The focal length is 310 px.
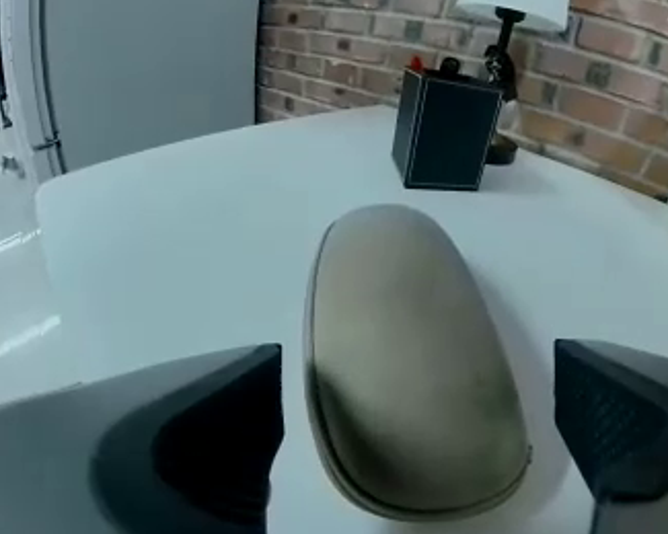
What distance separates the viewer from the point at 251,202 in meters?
0.280

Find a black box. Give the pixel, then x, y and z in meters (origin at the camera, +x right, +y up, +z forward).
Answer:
[449,130], at (0.106, 0.131, 0.262)

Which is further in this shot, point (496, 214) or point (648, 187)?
point (648, 187)

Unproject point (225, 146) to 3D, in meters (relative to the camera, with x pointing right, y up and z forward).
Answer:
(-0.140, 0.140, 0.373)

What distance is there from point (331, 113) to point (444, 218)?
1.176 ft

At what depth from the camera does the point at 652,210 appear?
0.297 metres

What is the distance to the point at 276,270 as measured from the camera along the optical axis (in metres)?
0.217

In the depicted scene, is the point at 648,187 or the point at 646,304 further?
the point at 648,187

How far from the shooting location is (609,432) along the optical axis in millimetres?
49

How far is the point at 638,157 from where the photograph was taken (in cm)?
32.2

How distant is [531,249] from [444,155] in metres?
0.128

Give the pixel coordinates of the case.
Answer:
(410, 368)

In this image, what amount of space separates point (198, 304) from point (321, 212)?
0.125 meters

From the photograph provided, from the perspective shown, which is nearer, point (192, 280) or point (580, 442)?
point (580, 442)

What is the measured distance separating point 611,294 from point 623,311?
19 mm

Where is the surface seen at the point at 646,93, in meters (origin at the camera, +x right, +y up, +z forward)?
(0.473, 0.255, 0.263)

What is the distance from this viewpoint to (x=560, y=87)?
358 mm

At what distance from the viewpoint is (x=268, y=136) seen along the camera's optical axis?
40.9 centimetres

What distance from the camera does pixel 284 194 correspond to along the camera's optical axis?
0.960ft
